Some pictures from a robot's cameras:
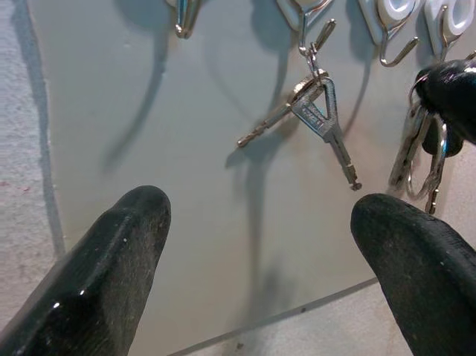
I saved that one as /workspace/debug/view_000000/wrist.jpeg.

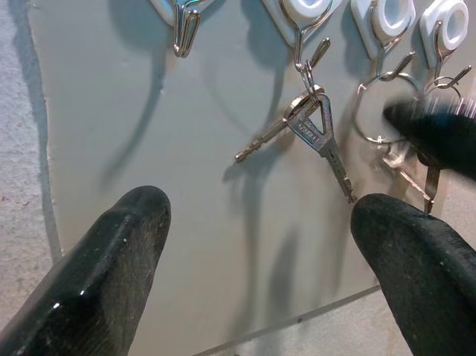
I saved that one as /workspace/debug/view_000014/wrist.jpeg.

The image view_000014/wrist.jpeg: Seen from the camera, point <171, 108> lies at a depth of 13 cm.
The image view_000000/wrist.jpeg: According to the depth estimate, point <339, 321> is 25 cm from the camera.
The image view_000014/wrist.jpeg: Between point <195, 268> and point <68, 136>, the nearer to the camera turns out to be point <68, 136>.
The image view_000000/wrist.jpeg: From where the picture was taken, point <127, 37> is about 12 cm away.
